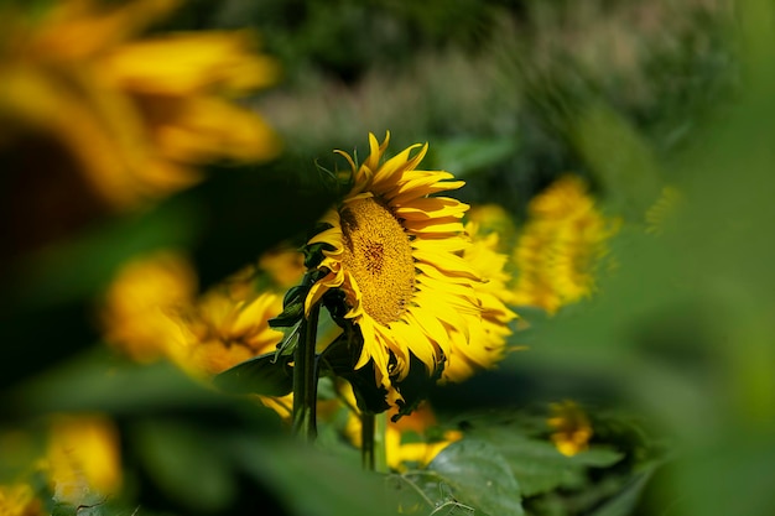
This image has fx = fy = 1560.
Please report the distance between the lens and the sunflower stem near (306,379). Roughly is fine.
Depth: 1.16 metres.
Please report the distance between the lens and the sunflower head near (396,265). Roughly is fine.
Depth: 1.26 metres.
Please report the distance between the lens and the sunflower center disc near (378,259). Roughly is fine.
Depth: 1.23 metres.
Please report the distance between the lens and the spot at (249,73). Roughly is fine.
Depth: 0.69 metres.
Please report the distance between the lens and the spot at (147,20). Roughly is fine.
Depth: 0.65 metres.
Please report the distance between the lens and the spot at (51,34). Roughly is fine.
Depth: 0.62 metres.
